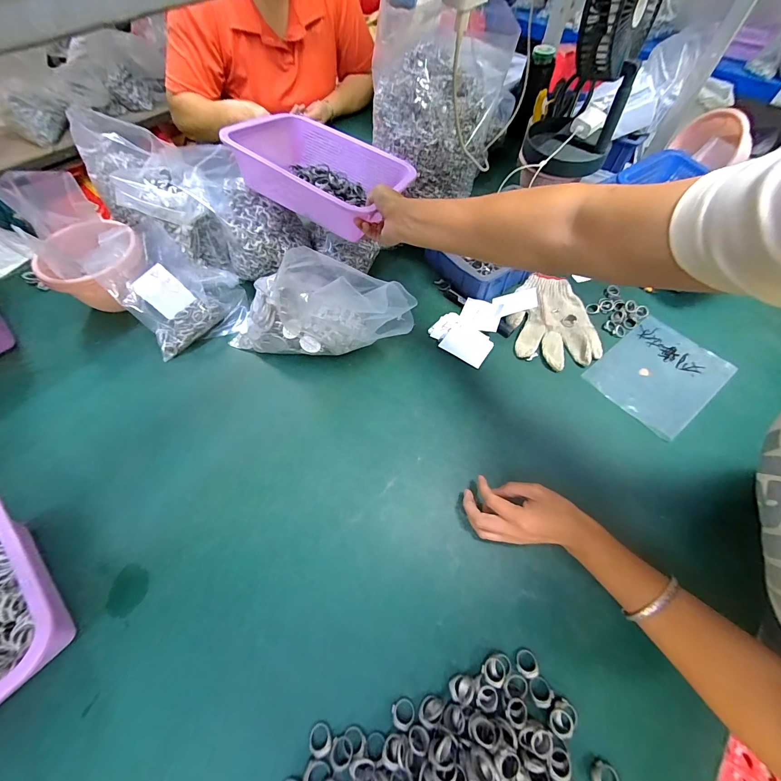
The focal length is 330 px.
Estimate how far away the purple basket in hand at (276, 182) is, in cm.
54.9
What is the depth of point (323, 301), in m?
0.464
